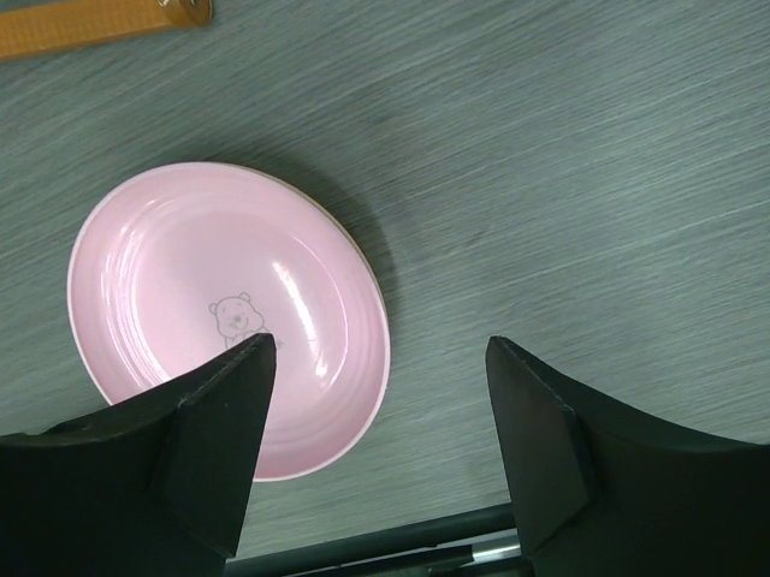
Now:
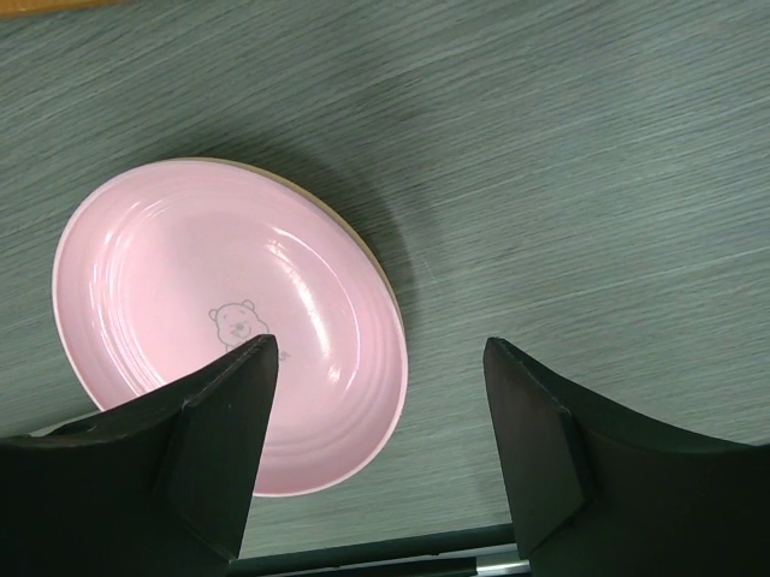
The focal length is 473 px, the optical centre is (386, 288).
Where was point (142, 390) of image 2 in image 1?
[147, 384]
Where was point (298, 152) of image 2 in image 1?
[286, 156]
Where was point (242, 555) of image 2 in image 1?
[241, 554]
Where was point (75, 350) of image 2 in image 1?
[86, 347]
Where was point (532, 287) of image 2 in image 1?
[501, 269]
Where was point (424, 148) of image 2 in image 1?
[396, 147]
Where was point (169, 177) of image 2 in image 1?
[172, 180]
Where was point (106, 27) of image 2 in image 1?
[117, 57]
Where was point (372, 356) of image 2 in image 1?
[358, 337]
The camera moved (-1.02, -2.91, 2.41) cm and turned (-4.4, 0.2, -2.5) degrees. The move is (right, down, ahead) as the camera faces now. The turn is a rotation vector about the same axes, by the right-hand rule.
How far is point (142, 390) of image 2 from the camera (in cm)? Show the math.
Match in image 1: (147, 384)
Lens distortion: small
Corrected for the turn = (147, 384) rotated by (4.4, -0.2, 2.5) degrees = (145, 336)
Parallax in y = 336 − 390 = -54 px
Pixels from centre = 336 − 288 = 48 px
Depth = (focal length × move down − pixels from centre × move ahead) ÷ parallax = (473 × (-2.91) − 48 × 2.41) ÷ (-54) = (-1376.43 − 115.68) ÷ (-54) = -1492.11 ÷ (-54) = 27.6 cm
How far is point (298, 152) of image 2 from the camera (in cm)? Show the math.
Match in image 1: (286, 156)
Lens distortion: small
Corrected for the turn = (286, 156) rotated by (4.4, -0.2, 2.5) degrees = (289, 111)
Parallax in y = 111 − 152 = -41 px
Pixels from centre = 111 − 288 = -177 px
Depth = (focal length × move down − pixels from centre × move ahead) ÷ parallax = (473 × (-2.91) − (-177) × 2.41) ÷ (-41) = (-1376.43 − (-426.57)) ÷ (-41) = -949.86 ÷ (-41) = 23.2 cm
